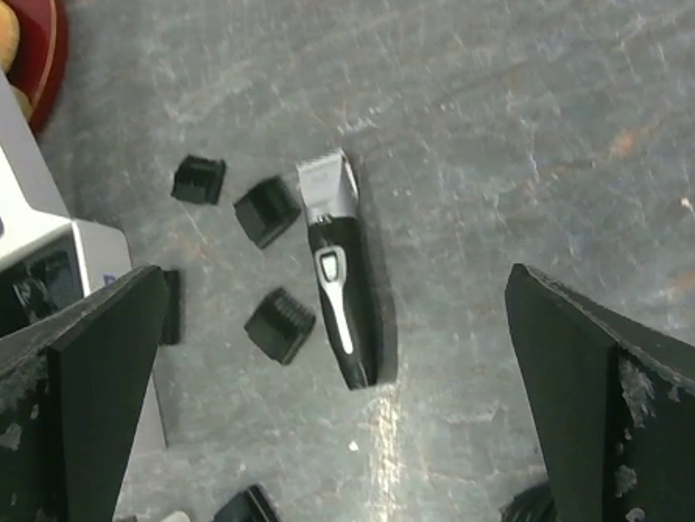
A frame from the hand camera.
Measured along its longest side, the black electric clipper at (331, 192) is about 177 mm.
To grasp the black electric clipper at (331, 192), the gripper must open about 38 mm.
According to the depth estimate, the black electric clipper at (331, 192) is 467 mm from the camera.
